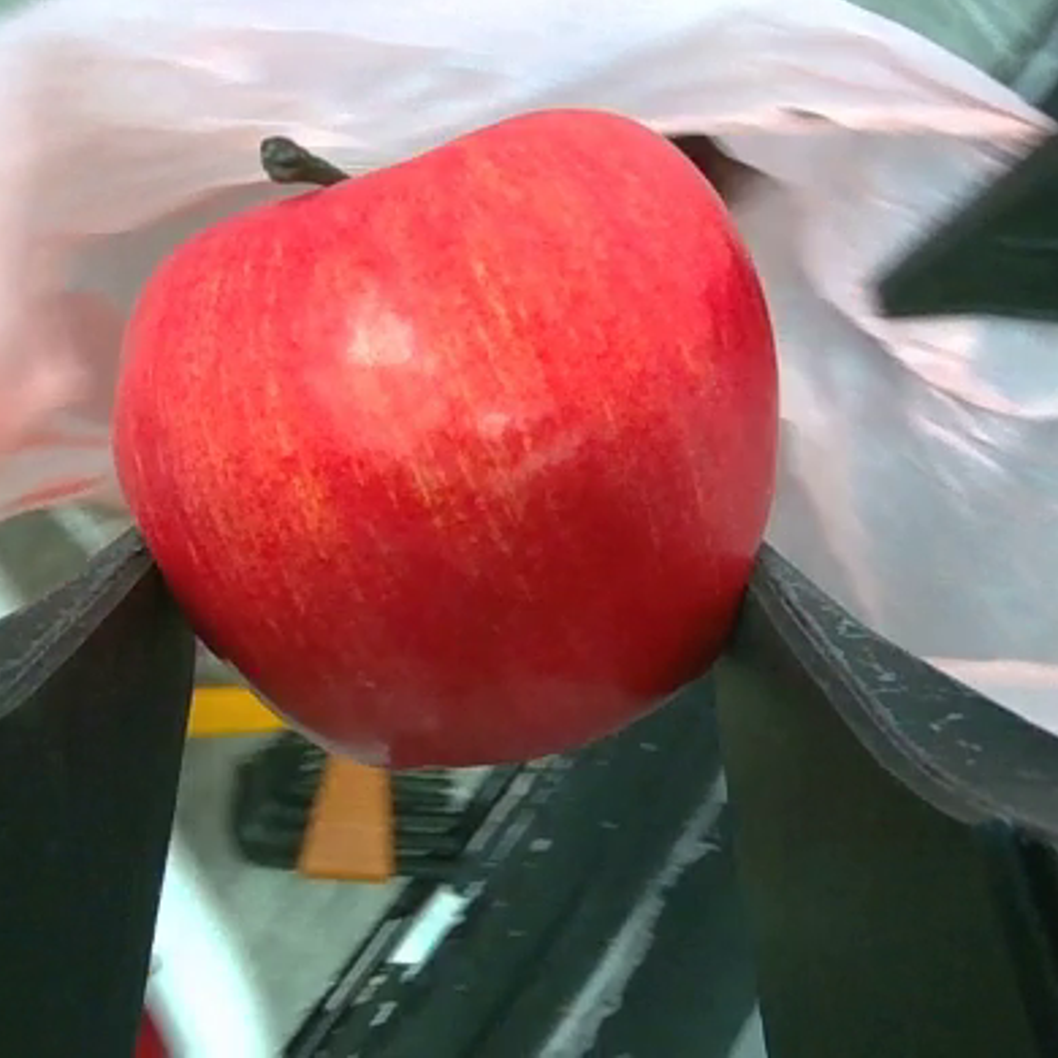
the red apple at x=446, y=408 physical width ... 6.7 cm
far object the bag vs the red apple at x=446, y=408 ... the bag
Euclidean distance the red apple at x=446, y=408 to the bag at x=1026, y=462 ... 26.7 cm
